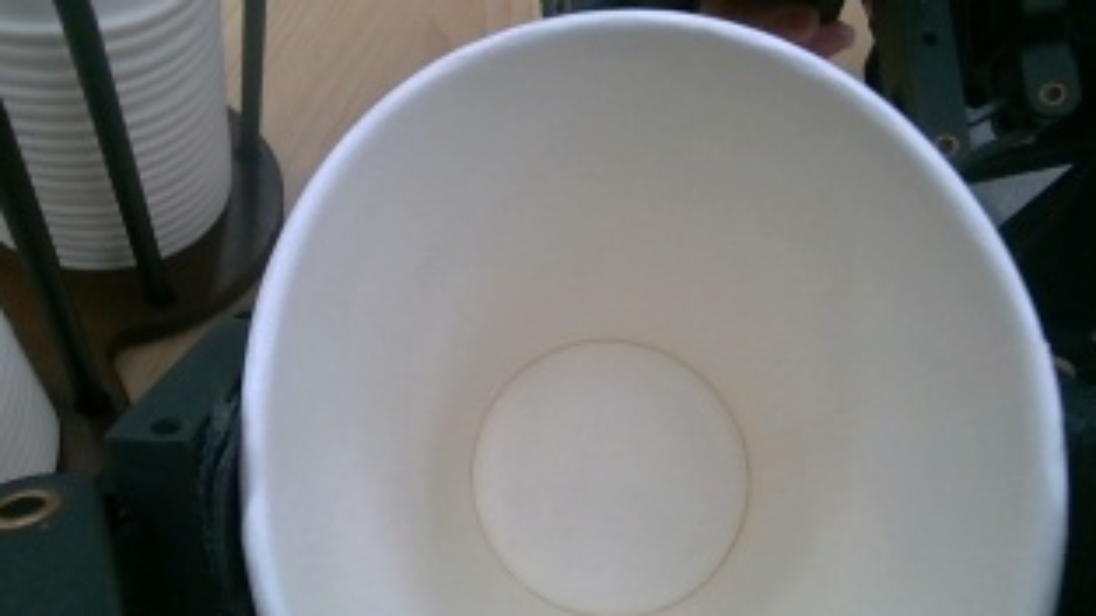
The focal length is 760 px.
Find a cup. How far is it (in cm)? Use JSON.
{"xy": [646, 418], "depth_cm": 10.9}
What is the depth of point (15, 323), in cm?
21.2
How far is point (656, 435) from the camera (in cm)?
10.8
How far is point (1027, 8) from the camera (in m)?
0.15
